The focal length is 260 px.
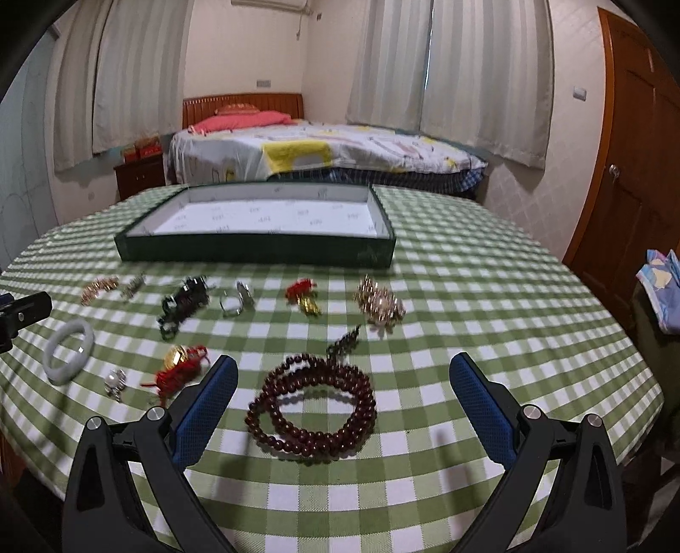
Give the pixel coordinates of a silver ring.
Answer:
(235,300)

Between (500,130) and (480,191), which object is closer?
(500,130)

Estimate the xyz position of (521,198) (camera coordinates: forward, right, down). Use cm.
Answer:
(129.8, 111.3, -53.9)

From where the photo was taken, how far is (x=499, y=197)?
1409 mm

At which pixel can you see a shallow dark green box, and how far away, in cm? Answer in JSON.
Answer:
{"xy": [254, 248], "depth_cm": 23.9}

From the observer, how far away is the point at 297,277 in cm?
23.8

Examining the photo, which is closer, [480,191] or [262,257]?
[262,257]

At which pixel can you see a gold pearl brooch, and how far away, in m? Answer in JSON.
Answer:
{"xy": [378, 304], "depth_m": 0.191}

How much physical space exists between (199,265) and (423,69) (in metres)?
2.005

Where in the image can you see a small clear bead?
[116, 383]

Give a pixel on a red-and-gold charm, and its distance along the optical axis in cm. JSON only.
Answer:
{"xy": [303, 293], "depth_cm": 21.2}

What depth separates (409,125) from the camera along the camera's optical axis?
5.274 feet

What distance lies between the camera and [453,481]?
0.324 ft

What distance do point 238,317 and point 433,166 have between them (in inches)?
45.68

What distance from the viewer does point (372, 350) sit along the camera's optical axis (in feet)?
0.575

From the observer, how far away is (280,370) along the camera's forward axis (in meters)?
0.142

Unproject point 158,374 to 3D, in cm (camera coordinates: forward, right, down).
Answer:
(12.4, -11.4, 5.5)

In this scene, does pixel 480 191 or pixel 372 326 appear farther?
pixel 480 191

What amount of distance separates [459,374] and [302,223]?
11.10 inches

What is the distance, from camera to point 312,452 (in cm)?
10.8

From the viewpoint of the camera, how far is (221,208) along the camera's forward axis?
374 mm

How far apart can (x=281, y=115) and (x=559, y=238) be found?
243.7 centimetres

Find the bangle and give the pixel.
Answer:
(69,351)
